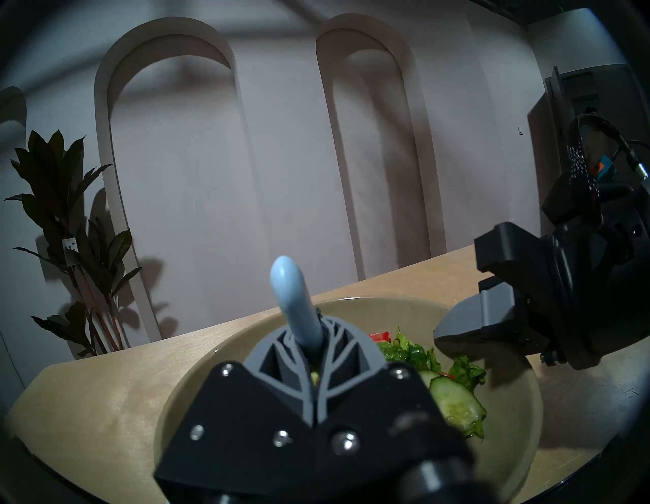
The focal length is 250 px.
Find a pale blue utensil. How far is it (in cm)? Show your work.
Location: (293, 307)
Edges: (282, 312), (311, 301)
Span in pixels = sqrt((311 - 282)^2 + (312 - 301)^2) = 31 px
Actual span: about 1.1 cm
Depth = focal length * actual span / span in pixels = 250 * 1.1 / 31 = 8.9 cm
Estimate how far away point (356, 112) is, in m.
1.72
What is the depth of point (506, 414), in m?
0.11
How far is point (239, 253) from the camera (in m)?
1.52
